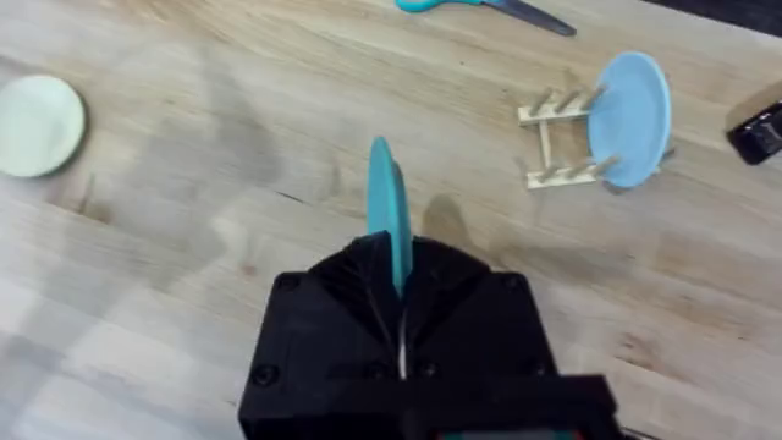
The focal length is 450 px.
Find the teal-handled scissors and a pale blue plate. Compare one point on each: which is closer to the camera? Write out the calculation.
Teal-handled scissors: pixel (544, 20), depth ~ 46.8 cm
Pale blue plate: pixel (631, 110), depth ~ 37.7 cm
Compare the depths: 37.7 < 46.8
Closer to the camera: pale blue plate
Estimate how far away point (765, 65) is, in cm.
45.3
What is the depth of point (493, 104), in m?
0.465
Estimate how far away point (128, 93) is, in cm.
49.3
